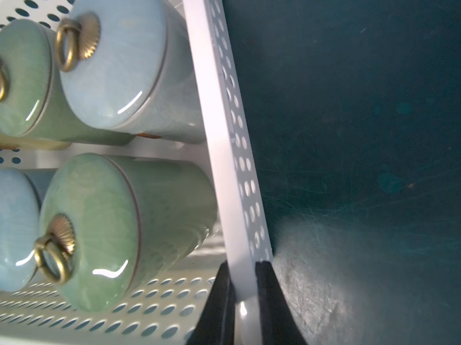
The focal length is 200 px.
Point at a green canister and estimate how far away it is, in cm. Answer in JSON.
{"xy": [128, 213], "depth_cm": 10.1}
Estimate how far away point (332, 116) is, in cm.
14.3
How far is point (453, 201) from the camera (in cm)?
11.9
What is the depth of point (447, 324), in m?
0.119
